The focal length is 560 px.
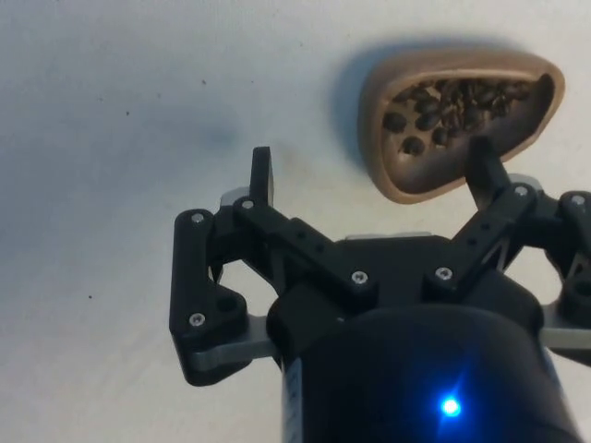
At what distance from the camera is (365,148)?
26.1 centimetres

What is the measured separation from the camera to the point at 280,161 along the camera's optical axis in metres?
0.282

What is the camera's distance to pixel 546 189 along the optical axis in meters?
0.321

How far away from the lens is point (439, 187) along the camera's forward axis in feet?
0.905

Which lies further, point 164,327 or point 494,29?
point 164,327

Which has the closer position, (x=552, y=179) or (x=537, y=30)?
(x=537, y=30)

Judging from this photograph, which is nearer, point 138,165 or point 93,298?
point 138,165

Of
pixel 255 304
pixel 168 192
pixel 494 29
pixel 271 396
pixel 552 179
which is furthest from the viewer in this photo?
pixel 271 396

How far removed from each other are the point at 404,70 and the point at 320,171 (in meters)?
0.073

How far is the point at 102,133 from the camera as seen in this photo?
0.848ft

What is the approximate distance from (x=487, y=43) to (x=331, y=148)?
85mm

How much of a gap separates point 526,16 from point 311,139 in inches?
4.34

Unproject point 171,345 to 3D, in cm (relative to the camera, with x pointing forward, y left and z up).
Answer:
(36.3, 8.2, -7.4)

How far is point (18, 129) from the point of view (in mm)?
252

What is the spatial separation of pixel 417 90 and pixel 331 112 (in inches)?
1.61

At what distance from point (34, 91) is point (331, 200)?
5.92 inches

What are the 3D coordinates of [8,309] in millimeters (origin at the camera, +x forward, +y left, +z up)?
(322, 164, -45)

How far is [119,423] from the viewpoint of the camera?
41.2 cm

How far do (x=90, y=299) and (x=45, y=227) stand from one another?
0.186 feet

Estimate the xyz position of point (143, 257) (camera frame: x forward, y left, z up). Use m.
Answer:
(0.311, 0.085, -0.014)

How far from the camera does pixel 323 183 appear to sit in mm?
295

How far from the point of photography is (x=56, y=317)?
1.090 ft

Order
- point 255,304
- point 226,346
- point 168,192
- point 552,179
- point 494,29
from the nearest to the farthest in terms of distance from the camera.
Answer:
point 226,346, point 494,29, point 168,192, point 552,179, point 255,304
